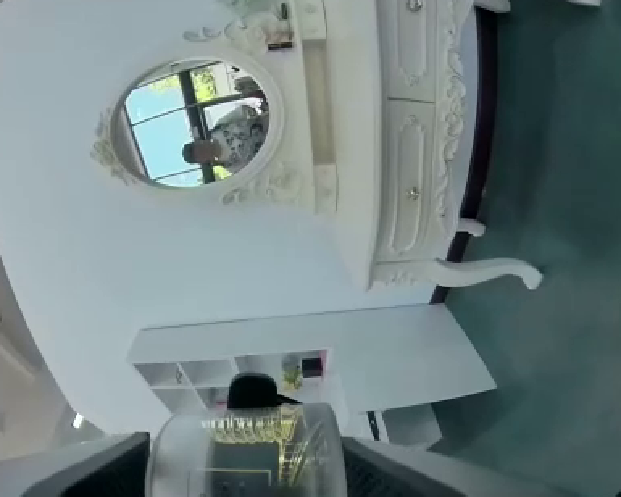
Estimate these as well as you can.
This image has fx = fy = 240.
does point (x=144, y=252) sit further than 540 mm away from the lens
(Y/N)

Y

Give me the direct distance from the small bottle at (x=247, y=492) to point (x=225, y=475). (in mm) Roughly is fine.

12

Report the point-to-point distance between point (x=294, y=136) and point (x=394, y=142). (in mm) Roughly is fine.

435

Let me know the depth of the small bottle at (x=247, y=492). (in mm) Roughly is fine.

60

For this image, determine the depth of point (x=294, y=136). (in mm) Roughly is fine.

888

